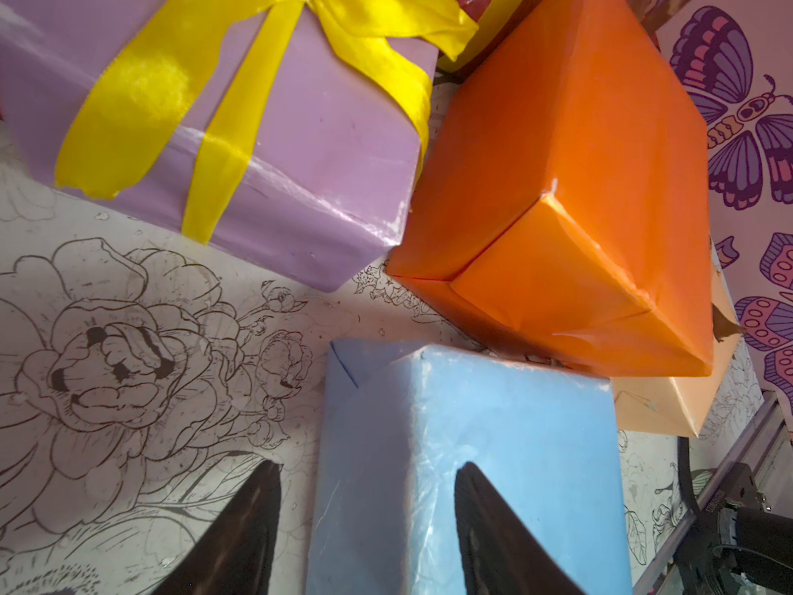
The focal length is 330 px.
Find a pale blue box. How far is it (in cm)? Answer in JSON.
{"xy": [424, 407], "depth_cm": 11.2}
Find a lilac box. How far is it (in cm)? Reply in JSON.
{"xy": [315, 215], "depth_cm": 11.6}
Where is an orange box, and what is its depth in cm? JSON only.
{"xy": [556, 246], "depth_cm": 13.2}
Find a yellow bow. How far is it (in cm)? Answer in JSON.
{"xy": [146, 89], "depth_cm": 9.0}
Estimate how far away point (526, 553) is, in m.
0.062
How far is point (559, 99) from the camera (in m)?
0.142
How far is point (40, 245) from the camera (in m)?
0.135
